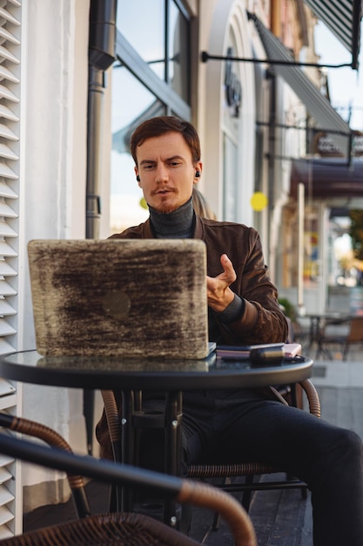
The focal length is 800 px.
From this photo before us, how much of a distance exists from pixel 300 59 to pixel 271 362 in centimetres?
2252

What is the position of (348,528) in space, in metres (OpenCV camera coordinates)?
(0.42, 0.64, 1.99)

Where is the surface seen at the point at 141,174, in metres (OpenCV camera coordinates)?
(-0.13, -0.32, 2.61)

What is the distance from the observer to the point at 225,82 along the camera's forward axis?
8.98 metres

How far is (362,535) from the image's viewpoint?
1974 millimetres

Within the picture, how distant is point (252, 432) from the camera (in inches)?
94.9

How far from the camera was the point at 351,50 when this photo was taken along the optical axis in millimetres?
6250

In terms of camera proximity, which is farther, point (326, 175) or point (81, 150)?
point (326, 175)

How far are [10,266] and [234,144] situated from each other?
25.4 feet

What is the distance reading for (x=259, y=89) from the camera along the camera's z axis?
40.5 feet

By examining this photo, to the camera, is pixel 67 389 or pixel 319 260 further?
pixel 319 260

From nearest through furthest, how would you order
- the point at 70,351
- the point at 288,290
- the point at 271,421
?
the point at 70,351
the point at 271,421
the point at 288,290

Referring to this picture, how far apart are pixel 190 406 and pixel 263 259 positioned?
1.89 feet

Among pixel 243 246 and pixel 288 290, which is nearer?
pixel 243 246

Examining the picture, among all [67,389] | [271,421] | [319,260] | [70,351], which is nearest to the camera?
[70,351]

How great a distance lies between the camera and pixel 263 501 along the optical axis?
420 centimetres

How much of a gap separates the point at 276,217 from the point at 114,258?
47.9 ft

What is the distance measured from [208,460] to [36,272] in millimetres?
938

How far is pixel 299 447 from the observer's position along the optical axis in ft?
7.39

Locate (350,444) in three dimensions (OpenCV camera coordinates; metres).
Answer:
(0.45, 0.45, 2.11)

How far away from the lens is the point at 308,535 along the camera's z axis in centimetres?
356

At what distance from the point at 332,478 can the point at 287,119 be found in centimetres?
1343

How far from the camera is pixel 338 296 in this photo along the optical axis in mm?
22672
